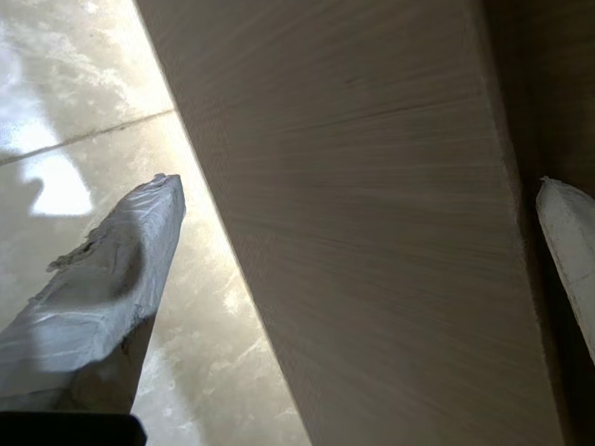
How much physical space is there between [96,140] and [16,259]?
0.123 meters

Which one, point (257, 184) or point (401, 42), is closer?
point (401, 42)

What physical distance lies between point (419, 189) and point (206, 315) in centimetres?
39.5

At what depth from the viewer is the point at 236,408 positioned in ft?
1.766

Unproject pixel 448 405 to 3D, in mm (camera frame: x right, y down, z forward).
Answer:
(59, 71, 177)

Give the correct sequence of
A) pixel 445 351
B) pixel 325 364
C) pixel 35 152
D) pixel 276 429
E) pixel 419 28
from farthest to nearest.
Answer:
pixel 276 429 → pixel 35 152 → pixel 325 364 → pixel 445 351 → pixel 419 28

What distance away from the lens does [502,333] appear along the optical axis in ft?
0.454

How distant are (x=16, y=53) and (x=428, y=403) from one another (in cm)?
42.2

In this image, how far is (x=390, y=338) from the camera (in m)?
0.188

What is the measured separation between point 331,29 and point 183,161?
1.172 feet

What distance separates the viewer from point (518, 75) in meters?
0.122

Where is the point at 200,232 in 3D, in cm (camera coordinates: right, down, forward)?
(-10.2, 1.0, 49.7)

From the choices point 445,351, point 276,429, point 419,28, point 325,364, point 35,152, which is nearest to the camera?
point 419,28

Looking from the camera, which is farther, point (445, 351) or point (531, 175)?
point (445, 351)

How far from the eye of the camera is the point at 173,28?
0.226m

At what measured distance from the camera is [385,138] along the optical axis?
14.2 centimetres

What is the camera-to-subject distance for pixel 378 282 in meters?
0.177

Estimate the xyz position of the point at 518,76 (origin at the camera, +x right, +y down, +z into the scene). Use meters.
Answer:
(0.060, -0.040, 0.122)

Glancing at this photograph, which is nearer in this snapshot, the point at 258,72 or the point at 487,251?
the point at 487,251

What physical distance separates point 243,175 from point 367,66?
0.107 meters

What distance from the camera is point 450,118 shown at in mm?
119

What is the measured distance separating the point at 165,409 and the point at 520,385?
0.438 metres

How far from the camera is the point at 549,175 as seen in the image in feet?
0.390
